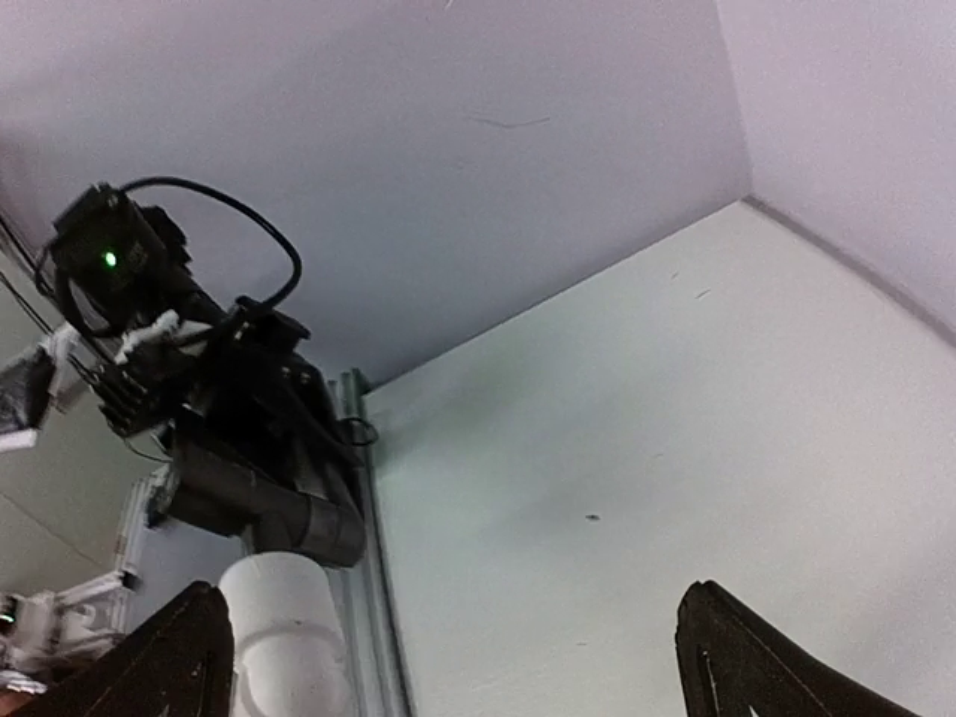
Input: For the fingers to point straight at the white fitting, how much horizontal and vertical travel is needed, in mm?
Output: 52 left, 35 down
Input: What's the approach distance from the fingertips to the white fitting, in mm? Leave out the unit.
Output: 16
